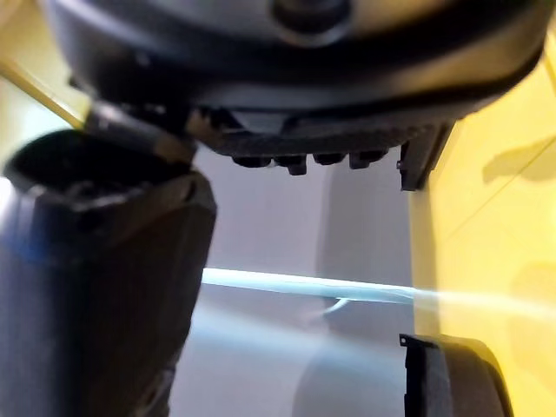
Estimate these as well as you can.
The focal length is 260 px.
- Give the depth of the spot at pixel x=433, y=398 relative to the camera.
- 0.277 metres
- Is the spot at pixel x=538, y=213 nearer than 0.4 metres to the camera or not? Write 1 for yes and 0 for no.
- 1
